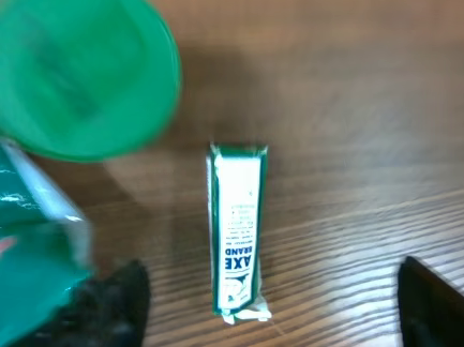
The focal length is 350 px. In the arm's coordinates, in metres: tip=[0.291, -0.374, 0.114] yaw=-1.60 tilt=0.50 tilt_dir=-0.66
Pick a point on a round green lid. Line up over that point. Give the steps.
Round green lid: pixel (68, 69)
Going straight down, the gripper lands at: (215, 204)
Error right in the image: about -0.059 m
Error up in the image: about 0.062 m
Image right, in the arm's axes = (cos(yaw), sin(yaw)) = (cos(-1.60), sin(-1.60)) = (-0.029, -1.000)
Image up, in the arm's axes = (-sin(yaw), cos(yaw)) = (1.000, -0.029)
Move = error right * image right + error up * image up = -0.059 * (-0.029, -1.000) + 0.062 * (1.000, -0.029) = (0.064, 0.057) m
New position = tip + move = (0.291, -0.374) + (0.064, 0.057) = (0.355, -0.317) m
Length of the move = sqrt(0.064^2 + 0.057^2) = 0.086 m
Lined up before the move (within 0.02 m)? 0.086 >= 0.02, so no
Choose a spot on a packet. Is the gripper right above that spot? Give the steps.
Packet: pixel (237, 163)
Going straight down, the gripper lands at: (215, 204)
Error right in the image: about 0.012 m
Error up in the image: about 0.023 m
Image right, in the arm's axes = (cos(yaw), sin(yaw)) = (cos(-1.60), sin(-1.60)) = (-0.029, -1.000)
Image up, in the arm's axes = (-sin(yaw), cos(yaw)) = (1.000, -0.029)
Move = error right * image right + error up * image up = 0.012 * (-0.029, -1.000) + 0.023 * (1.000, -0.029) = (0.023, -0.013) m
New position = tip + move = (0.291, -0.374) + (0.023, -0.013) = (0.314, -0.387) m
Length of the move = sqrt(0.023^2 + (-0.013)^2) = 0.026 m
Lined up (within 0.02 m)? 0.026 >= 0.02, so no
